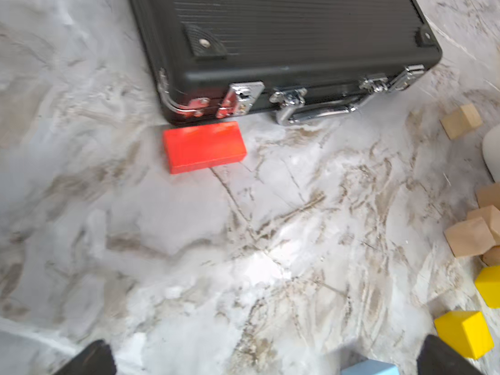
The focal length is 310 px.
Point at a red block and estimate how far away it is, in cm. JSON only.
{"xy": [199, 147], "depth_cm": 23.3}
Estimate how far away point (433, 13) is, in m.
0.48
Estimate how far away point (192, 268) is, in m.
0.22
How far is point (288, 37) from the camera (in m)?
0.24
